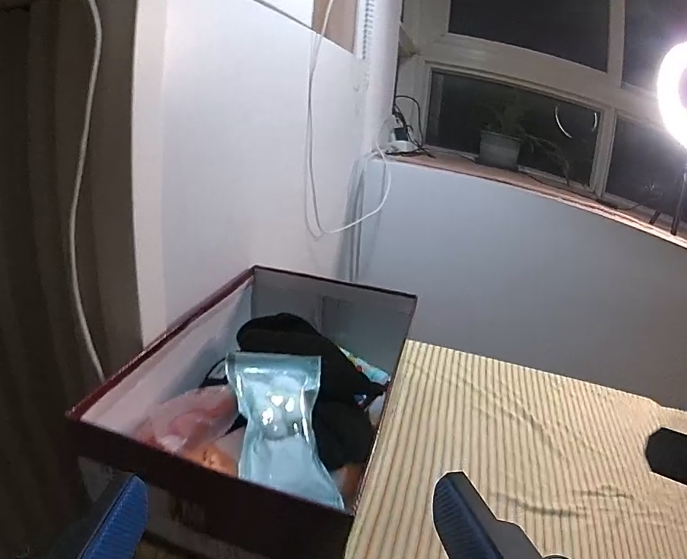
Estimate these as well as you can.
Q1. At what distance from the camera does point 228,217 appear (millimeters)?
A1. Around 467 mm.

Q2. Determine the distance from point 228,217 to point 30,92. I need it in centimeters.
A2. Around 24.6 cm.

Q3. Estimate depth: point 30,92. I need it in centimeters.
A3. Around 27.5 cm.

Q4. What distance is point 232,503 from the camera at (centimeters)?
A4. Around 21.6 cm.

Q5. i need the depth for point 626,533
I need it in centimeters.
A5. Around 29.3 cm.

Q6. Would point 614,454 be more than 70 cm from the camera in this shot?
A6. No.

